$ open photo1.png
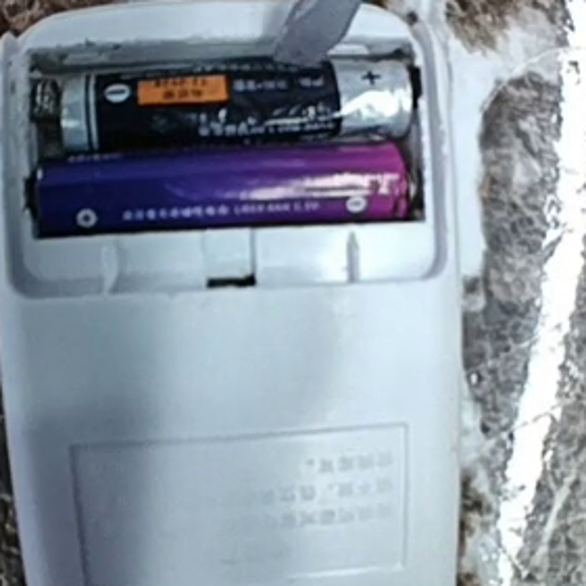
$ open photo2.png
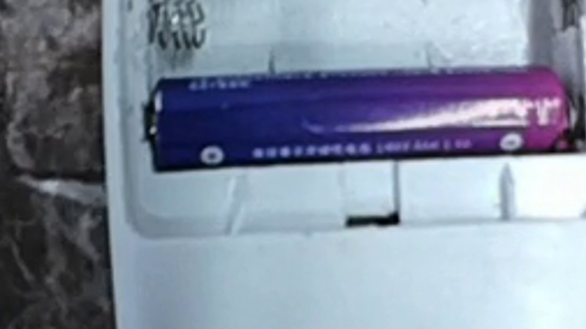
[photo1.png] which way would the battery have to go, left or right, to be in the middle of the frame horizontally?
Right.
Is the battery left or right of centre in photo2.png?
Right.
